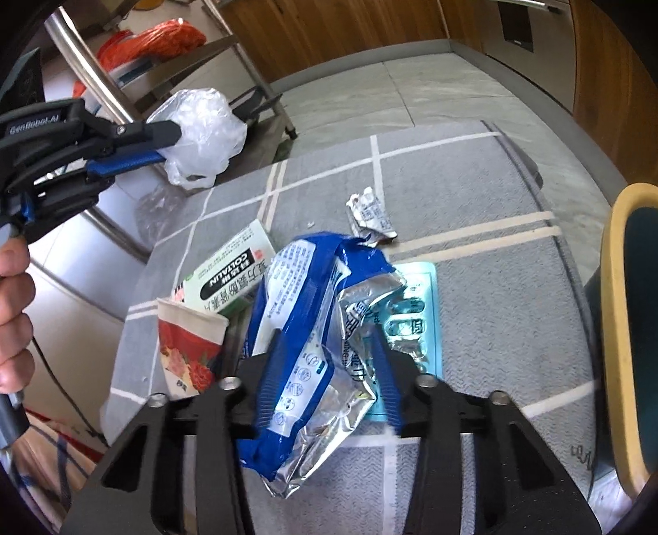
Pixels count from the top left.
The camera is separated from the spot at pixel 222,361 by 7in.
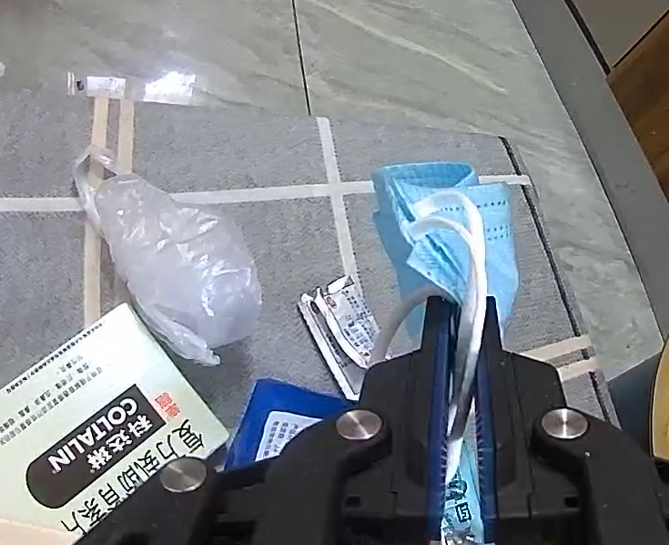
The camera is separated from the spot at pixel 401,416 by 3in.
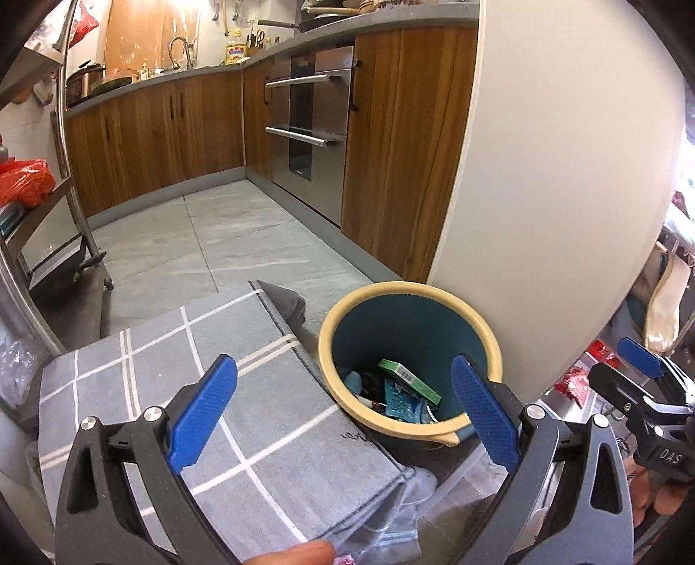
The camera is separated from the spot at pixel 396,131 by 21in.
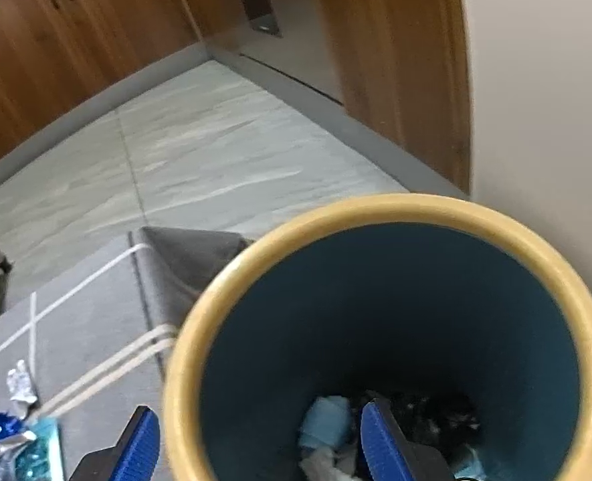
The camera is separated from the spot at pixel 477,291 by 11in.
